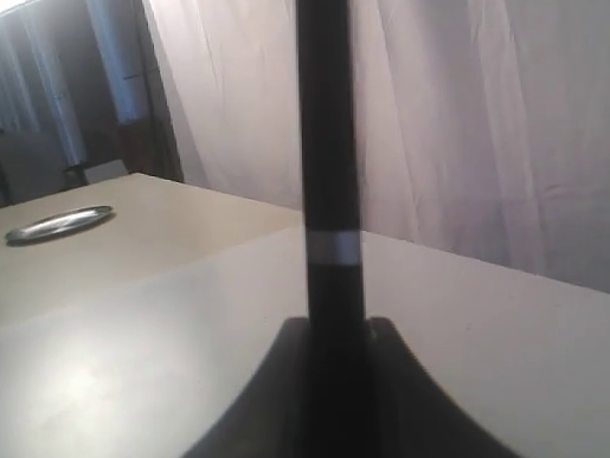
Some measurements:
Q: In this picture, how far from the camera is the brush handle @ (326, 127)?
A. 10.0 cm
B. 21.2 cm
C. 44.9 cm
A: A
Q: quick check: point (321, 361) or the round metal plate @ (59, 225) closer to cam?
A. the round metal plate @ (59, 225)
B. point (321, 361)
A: B
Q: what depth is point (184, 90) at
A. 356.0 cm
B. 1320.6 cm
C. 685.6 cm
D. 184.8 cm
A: D
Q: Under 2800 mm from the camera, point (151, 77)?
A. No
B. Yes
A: B
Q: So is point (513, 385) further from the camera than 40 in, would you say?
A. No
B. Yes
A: A
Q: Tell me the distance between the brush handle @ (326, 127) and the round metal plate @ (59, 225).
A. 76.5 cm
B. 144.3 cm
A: B
